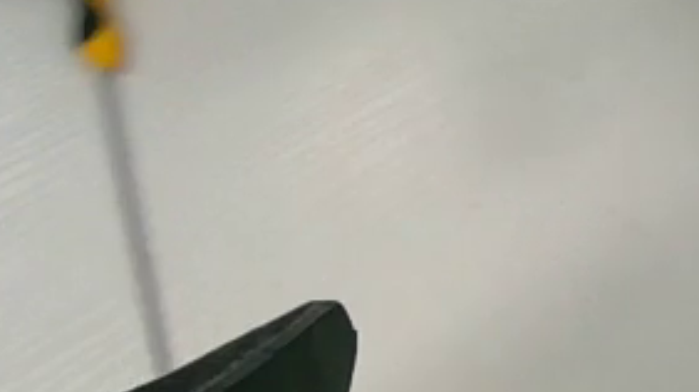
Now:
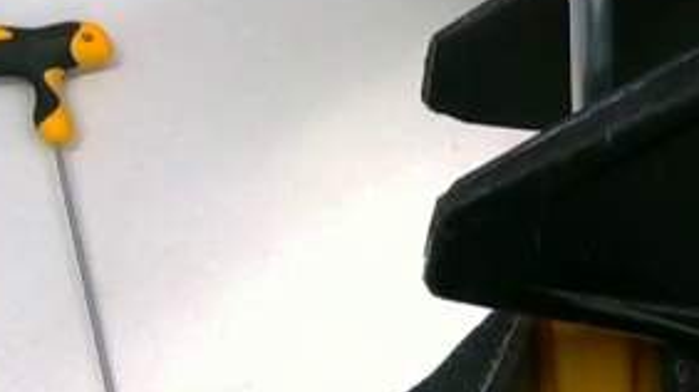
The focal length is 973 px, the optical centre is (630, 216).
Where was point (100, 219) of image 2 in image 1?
[153, 161]
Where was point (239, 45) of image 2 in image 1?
out of view
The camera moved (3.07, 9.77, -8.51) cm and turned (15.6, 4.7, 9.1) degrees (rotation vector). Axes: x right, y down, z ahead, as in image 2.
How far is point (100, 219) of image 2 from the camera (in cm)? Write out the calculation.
Same point in image 1: (153, 161)
Lens distortion: small
Without the rotation = (153, 161) rotated by (-15.6, -4.7, -9.1) degrees = (50, 522)
Shift in y = 522 - 219 = 303 px
Pixels from centre = 522 - 216 = 306 px
Depth = (focal length × move down - pixels from centre × move ahead) / shift = (973 × 9.77 - 306 × (-8.51)) / 303 = (9506.21 - (-2604.06)) / 303 = 12110.27 / 303 = 40.0 cm
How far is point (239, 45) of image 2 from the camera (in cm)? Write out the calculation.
Same point in image 1: out of view, so can't triangulate
Estimated depth ≈ 45.6 cm
